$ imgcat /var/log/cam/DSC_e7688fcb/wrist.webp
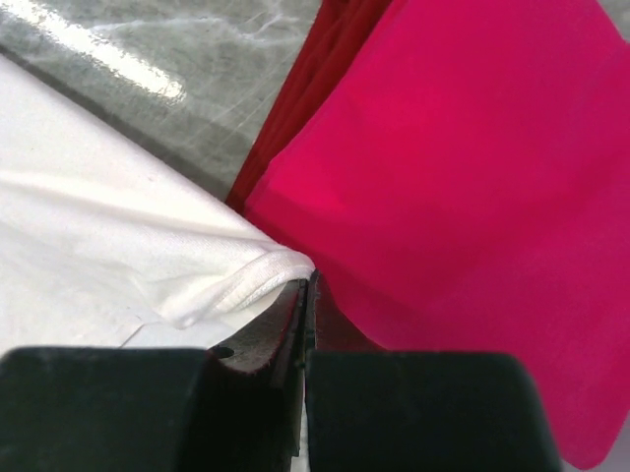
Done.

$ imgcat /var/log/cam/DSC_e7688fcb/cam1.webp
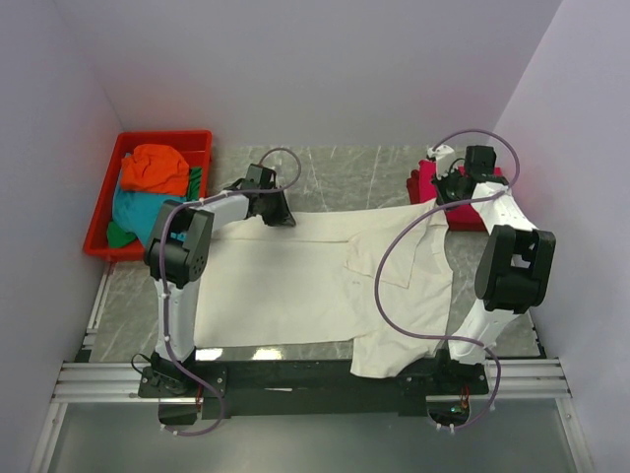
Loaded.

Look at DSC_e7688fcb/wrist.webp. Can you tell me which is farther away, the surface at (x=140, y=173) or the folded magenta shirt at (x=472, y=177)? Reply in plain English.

Seen from the camera, of the surface at (x=140, y=173) and the folded magenta shirt at (x=472, y=177) the further one is the folded magenta shirt at (x=472, y=177).

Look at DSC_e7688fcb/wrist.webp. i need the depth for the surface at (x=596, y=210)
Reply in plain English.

The depth of the surface at (x=596, y=210) is 21.1 cm.

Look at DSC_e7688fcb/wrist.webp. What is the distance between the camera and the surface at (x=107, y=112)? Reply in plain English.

The range from the camera to the surface at (x=107, y=112) is 21.2 cm.

